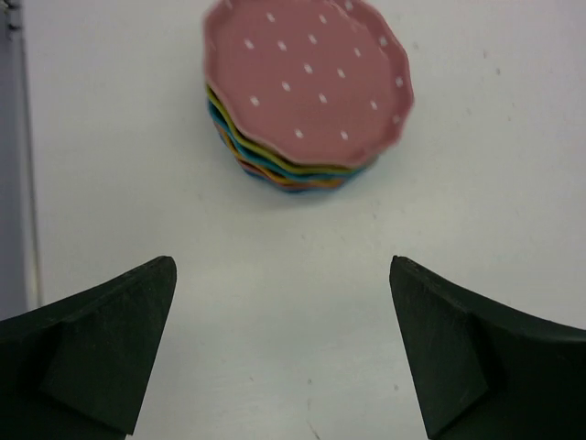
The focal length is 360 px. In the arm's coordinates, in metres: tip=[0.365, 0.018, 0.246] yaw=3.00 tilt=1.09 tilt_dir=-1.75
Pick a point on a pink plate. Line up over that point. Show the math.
Pink plate: pixel (309, 78)
Going straight down, the gripper lands at: (279, 286)
Offset right in the image: about 0.027 m
Offset up in the image: about 0.185 m
Image right, in the arm's axes = (cos(yaw), sin(yaw)) = (cos(3.00), sin(3.00)) = (-0.990, 0.141)
Image up, in the arm's axes = (-sin(yaw), cos(yaw)) = (-0.141, -0.990)
Move = offset right * image right + offset up * image up = 0.027 * (-0.990, 0.141) + 0.185 * (-0.141, -0.990) = (-0.053, -0.179) m
Target = tip + move = (0.365, 0.018) + (-0.053, -0.179) = (0.312, -0.161) m
Length of the move = sqrt((-0.053)^2 + (-0.179)^2) = 0.187 m
Lined up to begin with (within 0.02 m)? 0.187 >= 0.02, so no
